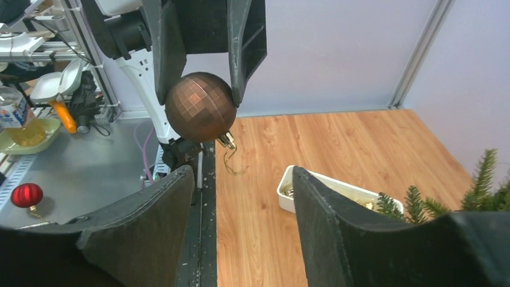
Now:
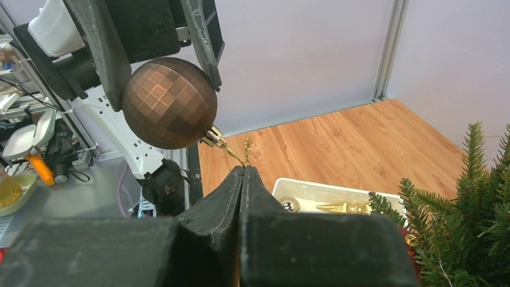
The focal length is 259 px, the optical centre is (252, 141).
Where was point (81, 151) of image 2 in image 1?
[103, 106]
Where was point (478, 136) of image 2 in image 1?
[491, 161]
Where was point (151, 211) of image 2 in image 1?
[164, 175]
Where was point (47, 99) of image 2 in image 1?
[82, 51]
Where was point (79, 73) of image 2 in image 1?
[127, 35]
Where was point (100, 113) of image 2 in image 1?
[139, 75]
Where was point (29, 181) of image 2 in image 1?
[53, 126]
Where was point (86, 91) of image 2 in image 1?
[130, 53]
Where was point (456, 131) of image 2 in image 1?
[463, 151]
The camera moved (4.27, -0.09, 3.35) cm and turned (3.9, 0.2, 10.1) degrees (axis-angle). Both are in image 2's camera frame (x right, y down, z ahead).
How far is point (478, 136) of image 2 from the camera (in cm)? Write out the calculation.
Same point in image 1: (491, 161)
Lens distortion: small
Without the rotation = (491, 161) rotated by (-3.9, -0.2, -10.1) degrees = (491, 136)
Disparity in x = 491 - 478 = 13 px
Pixels from centre = 491 - 252 = 239 px
Depth = (focal length * move right - pixels from centre * move ahead) / disparity = (259 * 4.27 - 239 * 3.35) / 13 = (1105.93 - 800.65) / 13 = 305.28 / 13 = 23.5 cm
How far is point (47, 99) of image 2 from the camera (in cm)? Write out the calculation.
Same point in image 1: (82, 51)
Lens distortion: small
Without the rotation = (82, 51) rotated by (-3.9, -0.2, -10.1) degrees = (72, 101)
Disparity in x = 72 - 47 = 25 px
Pixels from centre = 72 - 252 = -180 px
Depth = (focal length * move right - pixels from centre * move ahead) / disparity = (259 * 4.27 - (-180) * 3.35) / 25 = (1105.93 - (-603)) / 25 = 1708.93 / 25 = 68.4 cm
